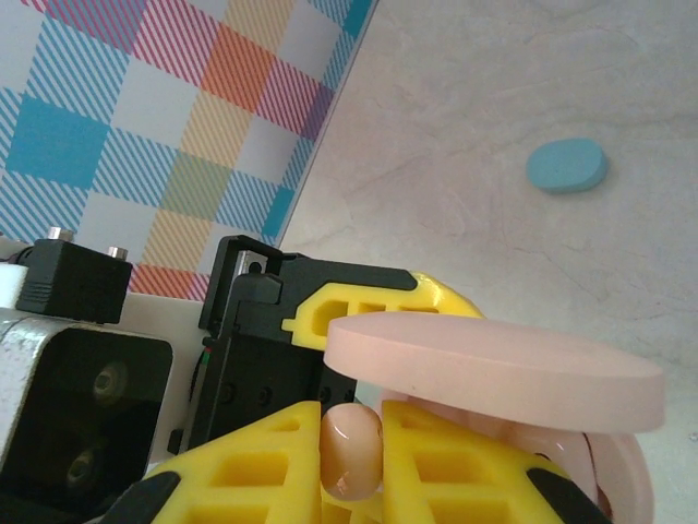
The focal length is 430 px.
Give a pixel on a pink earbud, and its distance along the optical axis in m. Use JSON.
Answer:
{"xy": [351, 447], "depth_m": 0.078}

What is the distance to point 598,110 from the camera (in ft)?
1.175

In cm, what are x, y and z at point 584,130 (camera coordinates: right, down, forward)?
(20.6, -11.4, 36.4)

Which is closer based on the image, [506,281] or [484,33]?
[506,281]

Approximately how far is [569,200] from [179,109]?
0.483m

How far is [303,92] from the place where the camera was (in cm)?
66.5

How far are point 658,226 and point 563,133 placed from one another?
0.373 feet

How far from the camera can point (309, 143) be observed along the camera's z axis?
708 mm

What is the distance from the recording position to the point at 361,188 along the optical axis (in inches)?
21.61

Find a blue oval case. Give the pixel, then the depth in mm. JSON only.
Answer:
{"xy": [567, 167], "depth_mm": 345}

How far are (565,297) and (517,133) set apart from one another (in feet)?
0.534

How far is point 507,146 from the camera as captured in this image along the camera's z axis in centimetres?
41.3

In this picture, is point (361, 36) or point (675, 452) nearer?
point (675, 452)

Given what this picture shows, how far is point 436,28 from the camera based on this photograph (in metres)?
0.502

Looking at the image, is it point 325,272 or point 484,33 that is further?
point 484,33

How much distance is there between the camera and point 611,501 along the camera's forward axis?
0.308ft

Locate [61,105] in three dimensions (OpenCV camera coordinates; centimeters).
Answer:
(-32.5, -18.2, 48.8)

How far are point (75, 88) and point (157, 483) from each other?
56.4 cm

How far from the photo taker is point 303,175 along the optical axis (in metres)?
0.668
